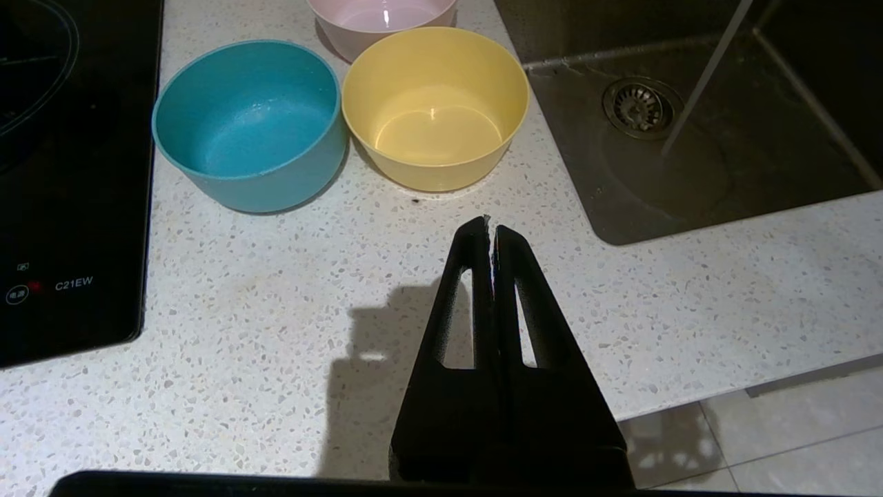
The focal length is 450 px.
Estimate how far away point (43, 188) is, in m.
0.313
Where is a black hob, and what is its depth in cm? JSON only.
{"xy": [70, 173], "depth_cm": 31.9}
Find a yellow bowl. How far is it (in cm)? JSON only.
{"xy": [434, 107], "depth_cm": 34.0}
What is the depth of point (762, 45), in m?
0.389
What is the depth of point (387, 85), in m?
0.327
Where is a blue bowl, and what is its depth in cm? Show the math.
Pixel: (252, 124)
Opposite edges: (234, 43), (264, 213)
Apparent size = √((264 - 234)² + (213 - 43)²) = 173 px
Real size ≈ 11.7 cm
Depth = focal length × real size / apparent size = 450 × 11.7 / 173 = 30.4 cm
